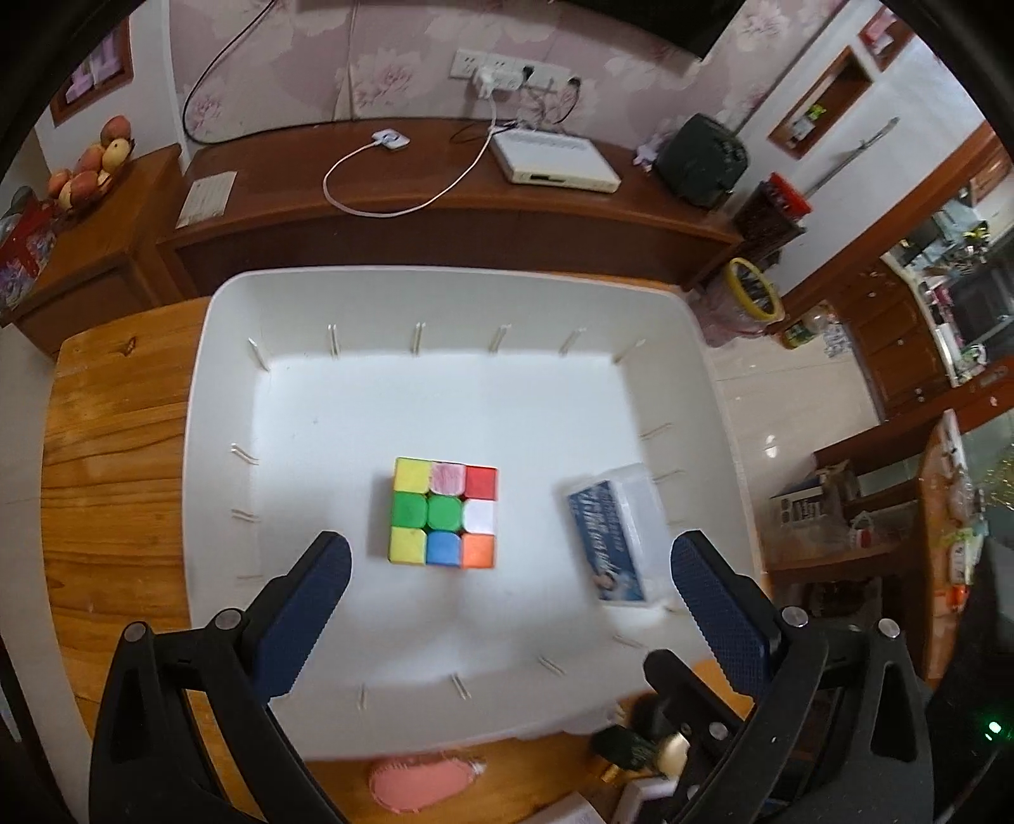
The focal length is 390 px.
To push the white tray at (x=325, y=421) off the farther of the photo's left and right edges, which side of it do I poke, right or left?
left

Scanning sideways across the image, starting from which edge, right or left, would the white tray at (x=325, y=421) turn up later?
right

